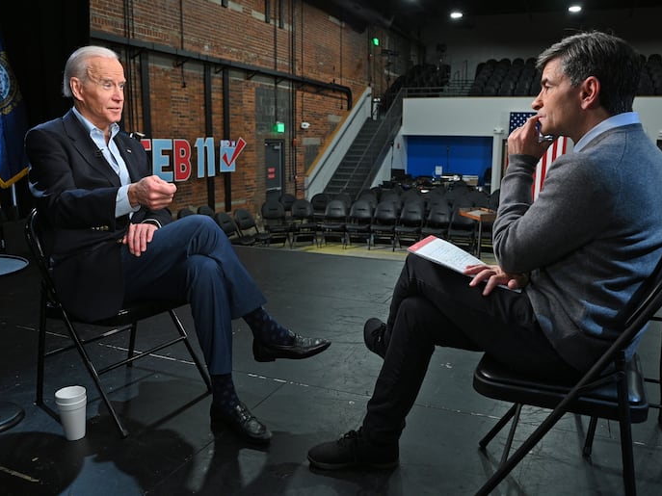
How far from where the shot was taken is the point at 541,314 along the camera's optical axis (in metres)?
1.37

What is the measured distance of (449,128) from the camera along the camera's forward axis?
14.5 metres

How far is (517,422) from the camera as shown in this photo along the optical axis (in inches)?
77.3

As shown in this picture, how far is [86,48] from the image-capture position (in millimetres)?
2101

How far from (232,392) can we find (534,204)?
1263 millimetres

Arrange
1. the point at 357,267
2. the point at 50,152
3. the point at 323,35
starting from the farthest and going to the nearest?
the point at 323,35 → the point at 357,267 → the point at 50,152

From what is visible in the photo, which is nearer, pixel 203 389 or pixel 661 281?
pixel 661 281

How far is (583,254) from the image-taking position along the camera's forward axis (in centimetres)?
130

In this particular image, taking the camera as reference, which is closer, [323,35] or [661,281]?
[661,281]

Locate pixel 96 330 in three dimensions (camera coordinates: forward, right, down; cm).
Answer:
(329, -141, 50)

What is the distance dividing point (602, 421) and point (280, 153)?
10448 mm

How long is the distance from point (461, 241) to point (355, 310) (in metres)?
5.92

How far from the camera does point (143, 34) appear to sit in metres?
8.06

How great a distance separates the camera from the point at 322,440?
199 cm

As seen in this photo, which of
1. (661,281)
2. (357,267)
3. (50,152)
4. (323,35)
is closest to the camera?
(661,281)

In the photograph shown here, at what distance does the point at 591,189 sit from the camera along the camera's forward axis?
1.22 meters

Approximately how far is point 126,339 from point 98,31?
18.7 ft

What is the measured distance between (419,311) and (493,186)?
13.3 metres

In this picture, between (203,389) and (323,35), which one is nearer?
(203,389)

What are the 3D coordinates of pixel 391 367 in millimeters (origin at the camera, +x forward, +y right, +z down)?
(1602, 180, 354)

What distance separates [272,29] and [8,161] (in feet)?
23.6

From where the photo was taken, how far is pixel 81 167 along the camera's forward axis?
2058 mm

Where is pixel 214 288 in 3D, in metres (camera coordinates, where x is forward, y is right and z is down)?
(1.96, -0.42, 0.15)
